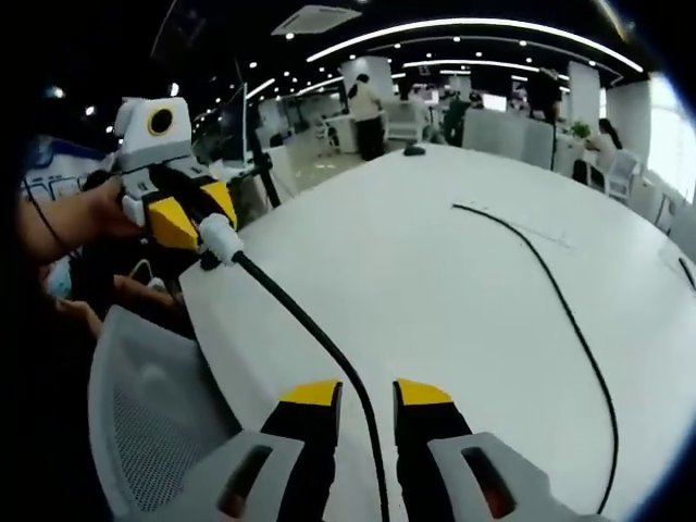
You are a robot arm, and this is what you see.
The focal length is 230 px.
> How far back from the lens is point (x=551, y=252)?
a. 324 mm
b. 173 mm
a
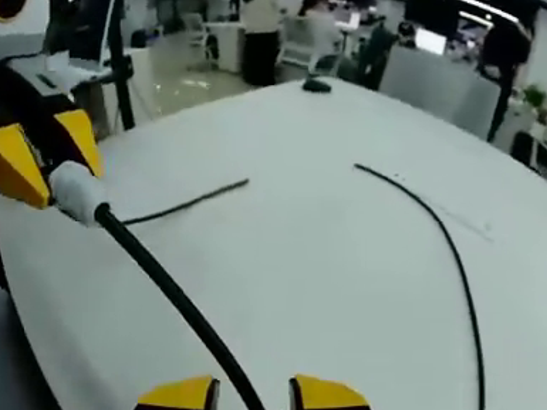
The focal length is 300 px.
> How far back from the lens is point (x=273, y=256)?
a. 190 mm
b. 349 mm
b
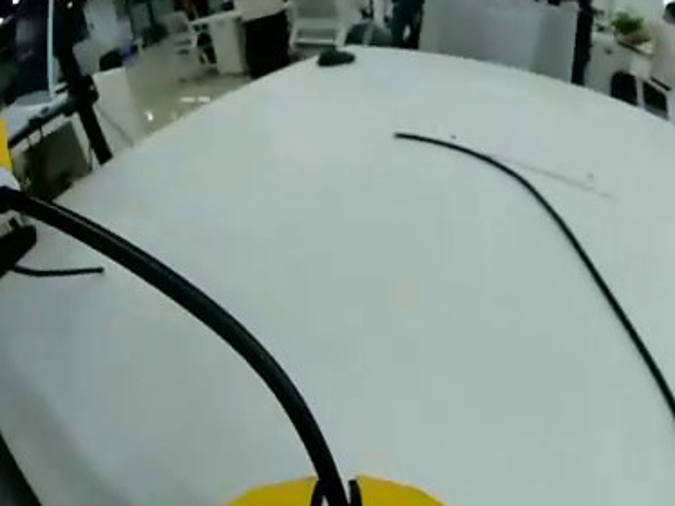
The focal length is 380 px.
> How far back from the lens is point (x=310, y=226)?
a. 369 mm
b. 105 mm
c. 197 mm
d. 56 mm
a
